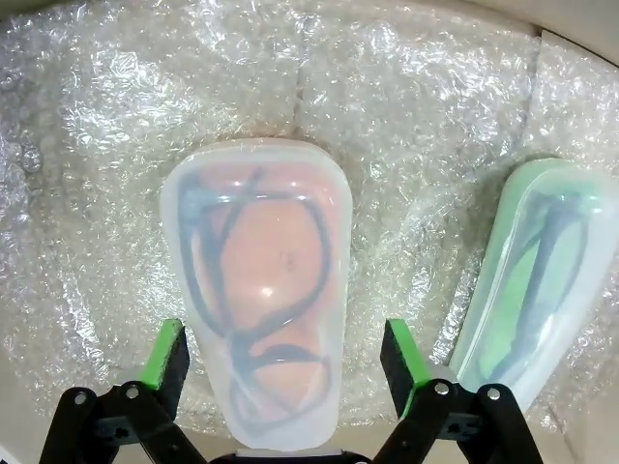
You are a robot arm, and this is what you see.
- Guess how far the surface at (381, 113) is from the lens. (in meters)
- Approximately 0.115 m.
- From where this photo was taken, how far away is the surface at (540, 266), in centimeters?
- The surface at (540, 266) sits about 11.6 cm away.
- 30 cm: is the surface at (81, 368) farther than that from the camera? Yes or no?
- No
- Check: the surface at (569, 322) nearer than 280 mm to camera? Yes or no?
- Yes
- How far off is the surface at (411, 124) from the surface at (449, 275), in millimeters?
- Best guess: 71 mm.
